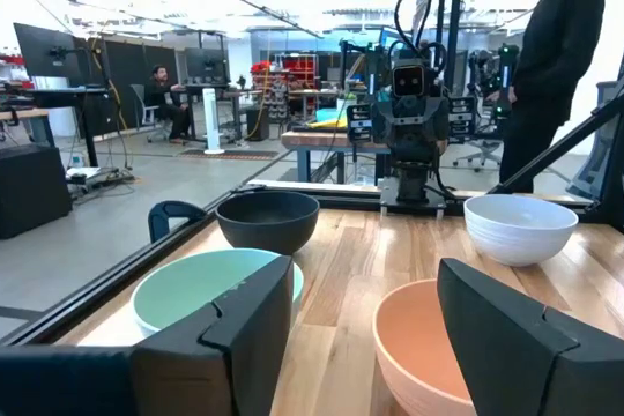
what's the side-to-side gap from the fingers to the black bowl near column 273, row 225
9.6 cm left
what's the side-to-side gap from the fingers to the mint green bowl near column 186, row 283
16.8 cm left
what's the side-to-side gap from the fingers to the peach bowl near column 430, row 354
7.1 cm right
how far is the mint green bowl near column 186, row 283 off the gripper line vertically in the hand cam
14.6 cm down
how far forward must the claw go to be level with the mint green bowl near column 186, row 283
23.9 cm
